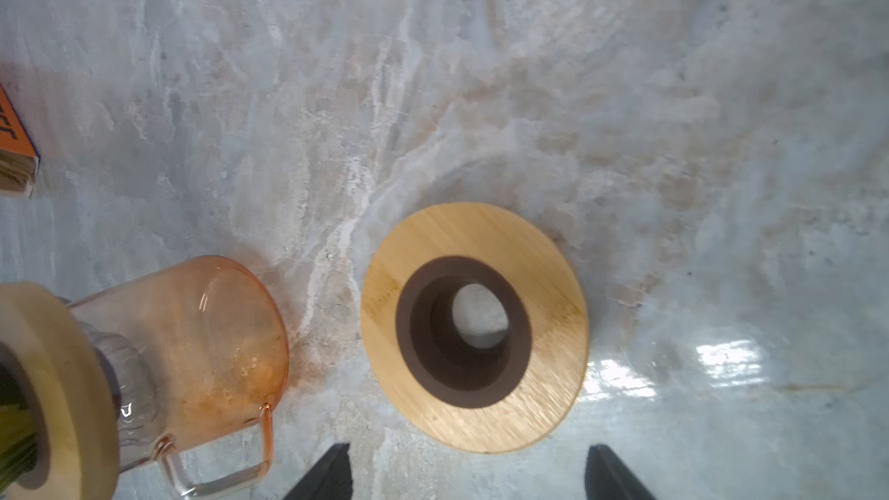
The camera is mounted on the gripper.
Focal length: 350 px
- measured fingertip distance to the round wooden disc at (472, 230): 7.4 centimeters
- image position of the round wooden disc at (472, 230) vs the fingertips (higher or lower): higher
